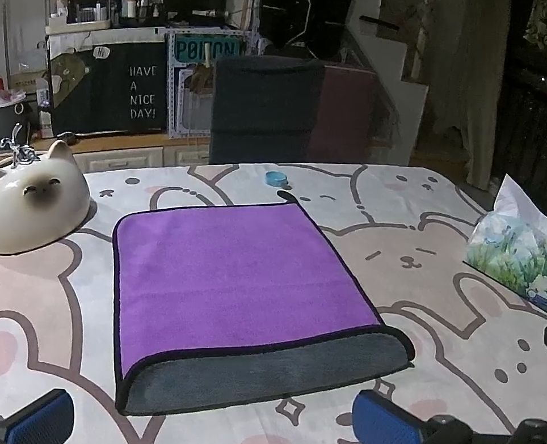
- distance camera to pixel (450, 5) (meters): 2.62
- pixel (286, 41) distance from viewpoint (meters): 2.07
- how much farther pixel (146, 84) is than pixel (234, 262) (meters): 1.55
- pixel (539, 151) z distance from camera (meters): 2.62
- closer: pixel (367, 123) or pixel (59, 261): pixel (59, 261)
